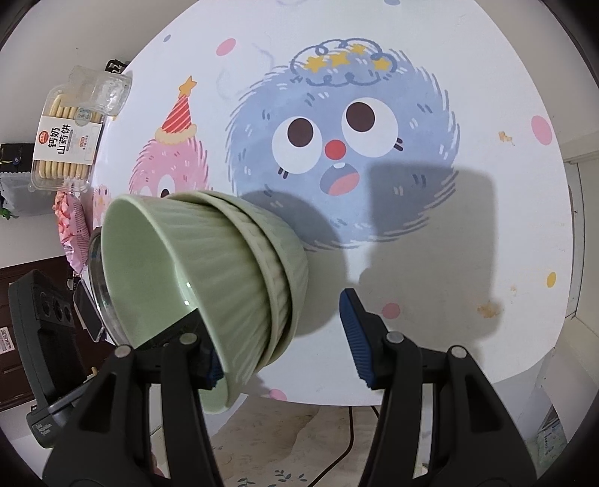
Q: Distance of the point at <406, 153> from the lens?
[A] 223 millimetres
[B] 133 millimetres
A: [B] 133 millimetres
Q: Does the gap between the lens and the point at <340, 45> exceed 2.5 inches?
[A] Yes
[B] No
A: [A] Yes
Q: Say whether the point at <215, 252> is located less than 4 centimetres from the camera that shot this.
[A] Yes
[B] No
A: [B] No
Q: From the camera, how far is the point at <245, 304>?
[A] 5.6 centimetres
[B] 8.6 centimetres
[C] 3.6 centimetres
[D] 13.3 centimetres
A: [B] 8.6 centimetres
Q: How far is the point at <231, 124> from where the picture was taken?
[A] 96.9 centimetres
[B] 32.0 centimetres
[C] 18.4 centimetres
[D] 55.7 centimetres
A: [C] 18.4 centimetres
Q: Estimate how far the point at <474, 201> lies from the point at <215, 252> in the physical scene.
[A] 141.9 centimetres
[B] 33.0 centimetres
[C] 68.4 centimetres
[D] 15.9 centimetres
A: [D] 15.9 centimetres
